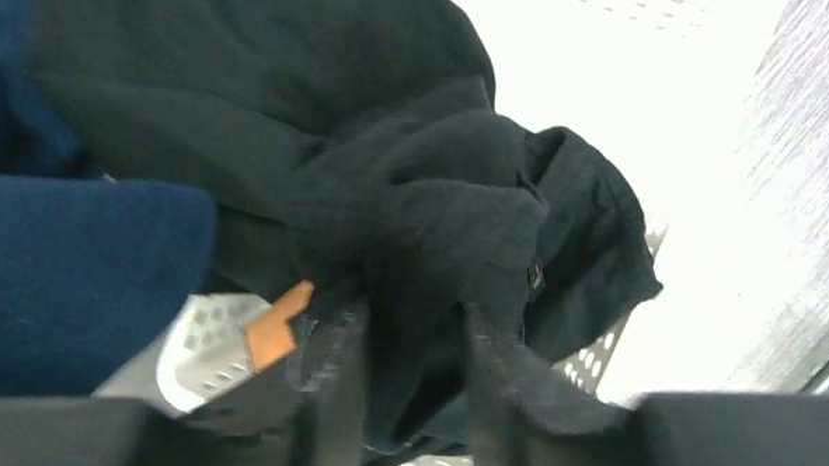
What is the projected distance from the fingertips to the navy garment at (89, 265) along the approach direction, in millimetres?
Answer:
around 19 mm
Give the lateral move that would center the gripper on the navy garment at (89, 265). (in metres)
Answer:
left 0.100 m
